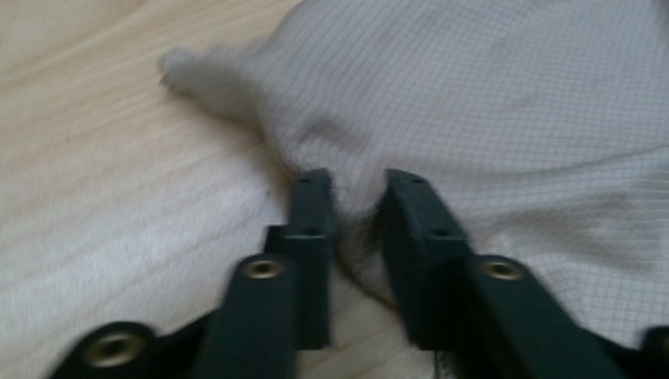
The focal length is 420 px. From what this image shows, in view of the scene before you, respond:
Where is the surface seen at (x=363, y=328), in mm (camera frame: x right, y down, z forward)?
(7, 36, 108)

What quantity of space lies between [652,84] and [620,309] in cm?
10.8

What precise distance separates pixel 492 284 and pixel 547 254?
46 millimetres

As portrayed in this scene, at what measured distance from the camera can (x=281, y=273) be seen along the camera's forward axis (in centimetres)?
6.9

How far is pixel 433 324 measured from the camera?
7.6cm

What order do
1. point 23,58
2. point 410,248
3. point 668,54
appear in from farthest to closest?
point 668,54 > point 23,58 > point 410,248

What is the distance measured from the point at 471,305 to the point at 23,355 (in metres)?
0.10

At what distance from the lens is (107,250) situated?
0.348 feet

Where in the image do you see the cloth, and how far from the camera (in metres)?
(502,96), 0.141 metres

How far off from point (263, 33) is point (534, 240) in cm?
10.9

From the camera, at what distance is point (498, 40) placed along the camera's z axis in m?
0.16

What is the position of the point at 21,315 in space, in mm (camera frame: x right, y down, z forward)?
(-76, 30, 97)

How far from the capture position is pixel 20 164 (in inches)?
4.40

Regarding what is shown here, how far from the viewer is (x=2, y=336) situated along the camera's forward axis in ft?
0.31

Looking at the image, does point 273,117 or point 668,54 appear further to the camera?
point 668,54

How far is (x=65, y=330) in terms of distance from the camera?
97 mm

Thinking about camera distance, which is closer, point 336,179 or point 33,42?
point 336,179

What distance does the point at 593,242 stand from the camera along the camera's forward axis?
105 millimetres
